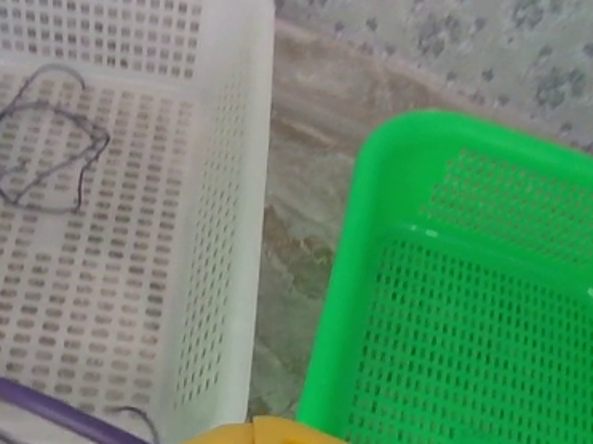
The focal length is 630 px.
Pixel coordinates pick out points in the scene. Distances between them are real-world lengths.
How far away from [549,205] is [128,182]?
0.992ft

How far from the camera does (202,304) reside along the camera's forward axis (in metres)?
0.373

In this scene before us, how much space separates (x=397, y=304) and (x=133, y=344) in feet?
0.613

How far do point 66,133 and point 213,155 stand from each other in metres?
0.118

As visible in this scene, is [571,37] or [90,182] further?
[571,37]

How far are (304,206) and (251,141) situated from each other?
0.409 ft

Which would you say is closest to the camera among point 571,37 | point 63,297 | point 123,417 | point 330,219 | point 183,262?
point 123,417

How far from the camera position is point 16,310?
387mm

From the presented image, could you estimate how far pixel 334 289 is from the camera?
343 mm

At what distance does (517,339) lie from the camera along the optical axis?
1.518 ft

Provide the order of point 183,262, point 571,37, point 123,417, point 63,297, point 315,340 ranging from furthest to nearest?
point 571,37 > point 183,262 > point 63,297 > point 123,417 > point 315,340

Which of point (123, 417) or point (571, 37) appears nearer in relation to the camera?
point (123, 417)

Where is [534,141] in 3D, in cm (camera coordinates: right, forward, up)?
(15.9, 43.1, 5.4)

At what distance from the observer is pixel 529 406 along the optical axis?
43.9cm

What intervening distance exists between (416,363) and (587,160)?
0.585ft

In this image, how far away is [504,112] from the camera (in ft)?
1.962

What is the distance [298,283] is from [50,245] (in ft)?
0.573

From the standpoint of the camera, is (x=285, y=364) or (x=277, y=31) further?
(x=277, y=31)

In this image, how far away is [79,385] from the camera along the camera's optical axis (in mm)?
374

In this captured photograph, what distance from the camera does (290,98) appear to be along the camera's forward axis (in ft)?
1.764

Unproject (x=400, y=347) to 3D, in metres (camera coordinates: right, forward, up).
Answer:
(0.071, 0.438, -0.086)

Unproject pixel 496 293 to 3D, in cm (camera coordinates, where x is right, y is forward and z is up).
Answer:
(14.8, 47.8, -5.3)

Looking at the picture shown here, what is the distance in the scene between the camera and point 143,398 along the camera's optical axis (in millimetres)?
380
